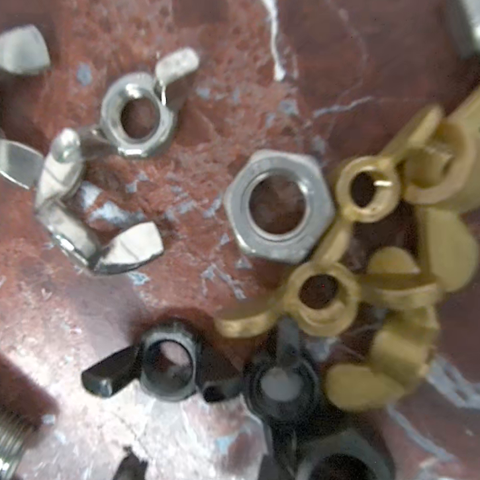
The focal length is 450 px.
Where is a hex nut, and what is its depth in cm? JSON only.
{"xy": [286, 247], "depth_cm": 10.5}
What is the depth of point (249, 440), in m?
0.124
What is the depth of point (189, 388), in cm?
11.8
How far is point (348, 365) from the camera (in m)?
0.114
